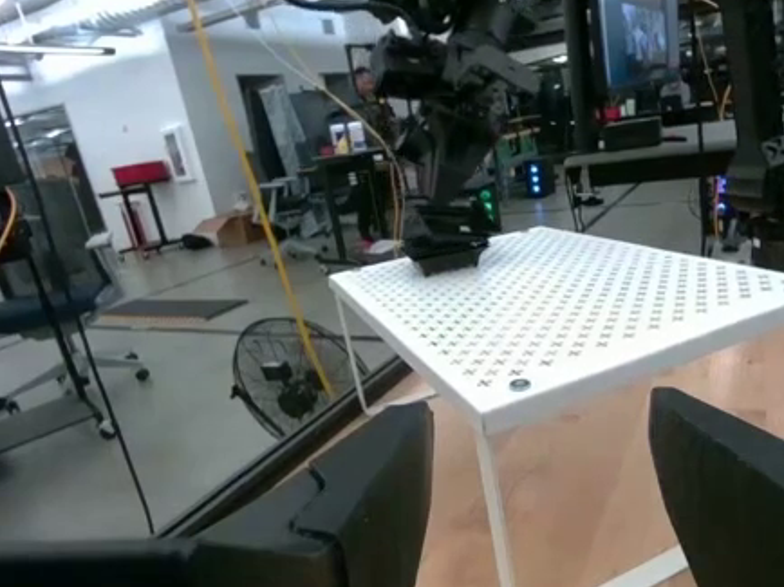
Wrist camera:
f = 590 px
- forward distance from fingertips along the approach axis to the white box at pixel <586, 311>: 21 cm
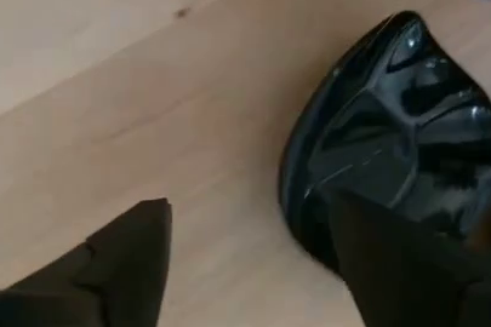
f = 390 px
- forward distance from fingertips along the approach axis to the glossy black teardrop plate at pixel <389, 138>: 3 cm
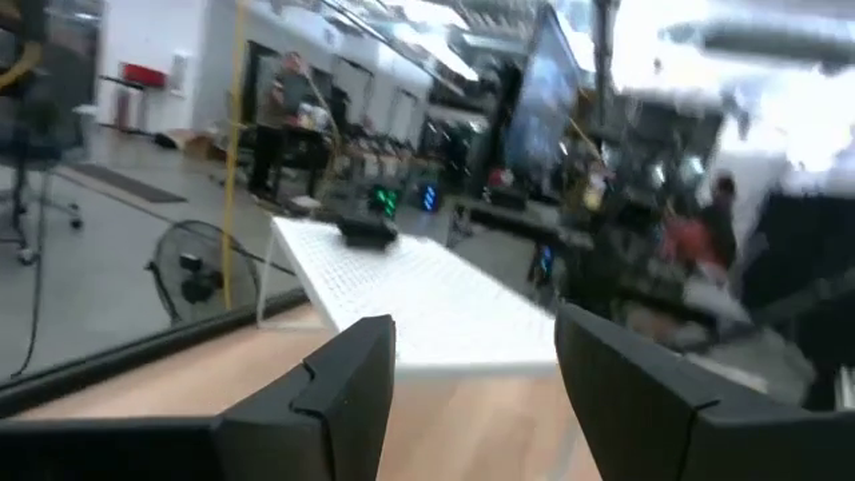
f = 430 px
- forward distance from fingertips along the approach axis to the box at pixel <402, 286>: 25 cm
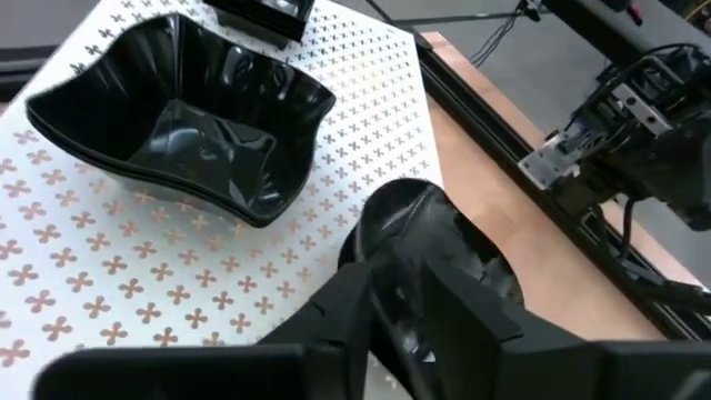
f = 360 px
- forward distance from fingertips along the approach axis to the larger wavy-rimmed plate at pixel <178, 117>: 8 cm
